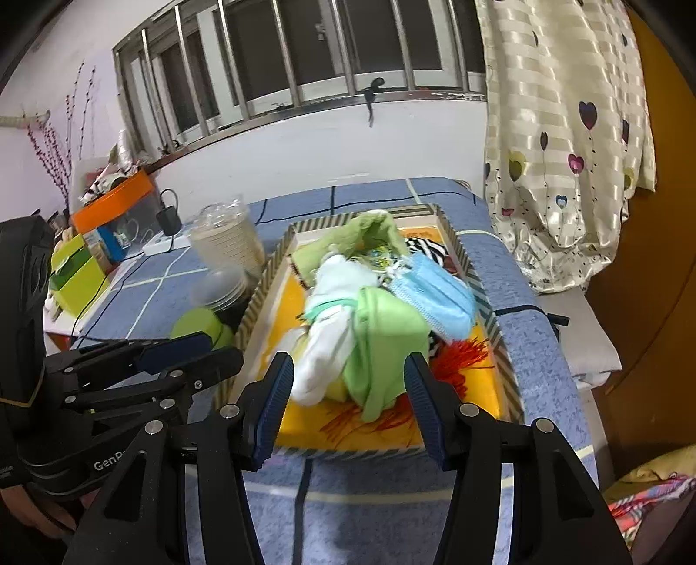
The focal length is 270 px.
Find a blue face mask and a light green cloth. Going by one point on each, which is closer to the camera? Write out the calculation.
Blue face mask: at (443, 299), depth: about 21.2 cm
Light green cloth: at (373, 228), depth: about 26.7 cm
Depths: 21.2 < 26.7
Closer: blue face mask
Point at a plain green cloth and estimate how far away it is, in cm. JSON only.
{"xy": [390, 328], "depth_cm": 18.7}
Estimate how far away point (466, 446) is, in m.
0.06
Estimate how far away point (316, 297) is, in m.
0.21
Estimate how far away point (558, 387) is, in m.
0.16
